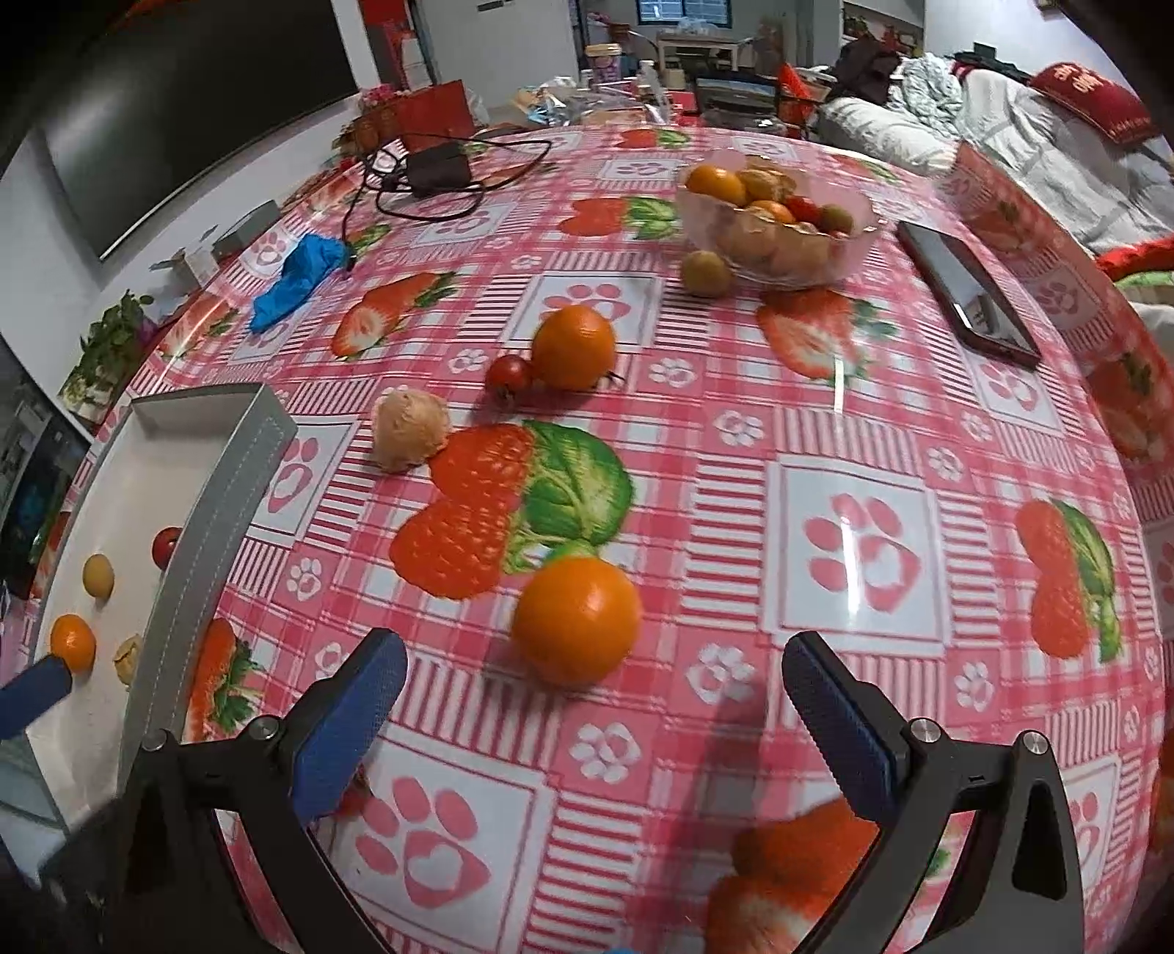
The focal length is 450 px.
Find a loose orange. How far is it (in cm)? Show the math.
Pixel: (577, 618)
Endpoints: (521, 594), (632, 650)
Size in the image = sqrt((632 - 521)^2 + (650 - 594)^2) = 124 px
Actual size ≈ 3.2 cm
Depth = focal length * actual size / size in the image = 450 * 3.2 / 124 = 11.6 cm
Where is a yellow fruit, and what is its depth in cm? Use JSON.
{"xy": [706, 272], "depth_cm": 20.0}
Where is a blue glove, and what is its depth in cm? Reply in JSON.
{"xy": [297, 282], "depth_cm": 28.1}
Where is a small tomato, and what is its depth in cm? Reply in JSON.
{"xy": [508, 372], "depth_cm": 17.3}
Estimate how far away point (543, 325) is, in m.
0.172
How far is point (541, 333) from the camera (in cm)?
17.1
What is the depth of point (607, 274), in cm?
23.4
